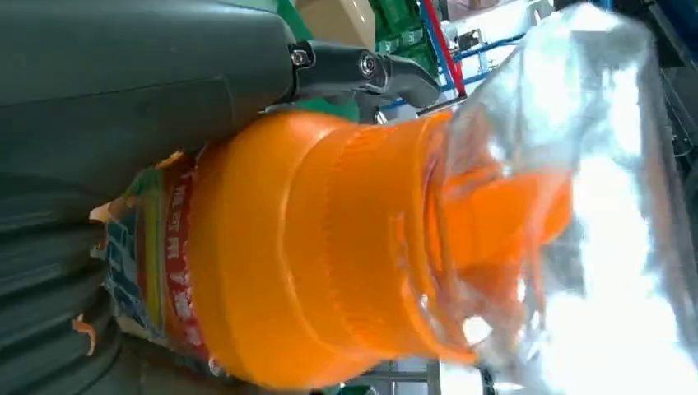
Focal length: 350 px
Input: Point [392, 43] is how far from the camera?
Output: About 268.6 cm
